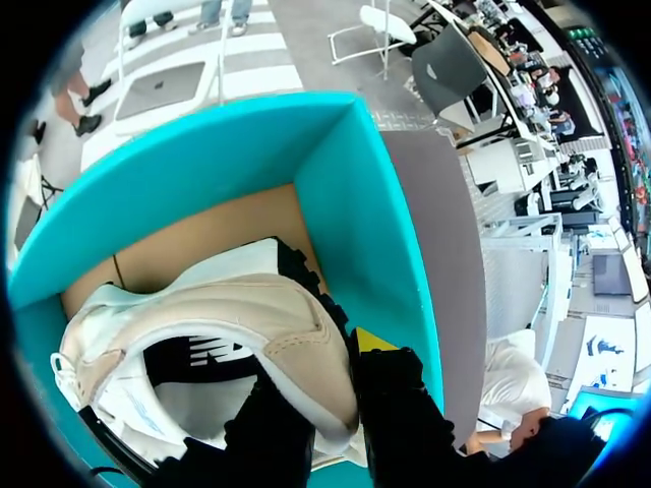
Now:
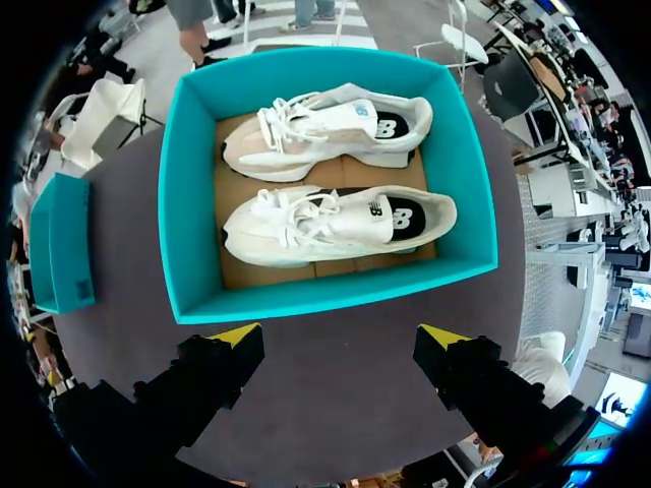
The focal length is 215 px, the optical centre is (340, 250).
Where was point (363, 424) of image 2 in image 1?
out of view
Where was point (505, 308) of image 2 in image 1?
[464, 373]
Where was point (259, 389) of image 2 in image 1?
out of view
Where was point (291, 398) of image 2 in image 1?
out of view
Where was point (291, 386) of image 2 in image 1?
out of view
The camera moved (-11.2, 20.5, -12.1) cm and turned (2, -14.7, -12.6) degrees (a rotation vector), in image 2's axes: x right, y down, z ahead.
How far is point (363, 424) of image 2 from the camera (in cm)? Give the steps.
Same point in image 1: out of view, so can't triangulate
Estimated depth ≈ 34.4 cm
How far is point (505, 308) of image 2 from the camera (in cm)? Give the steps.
Same point in image 1: (464, 373)
Lens distortion: too large to triangulate
Estimated depth ≈ 39.2 cm
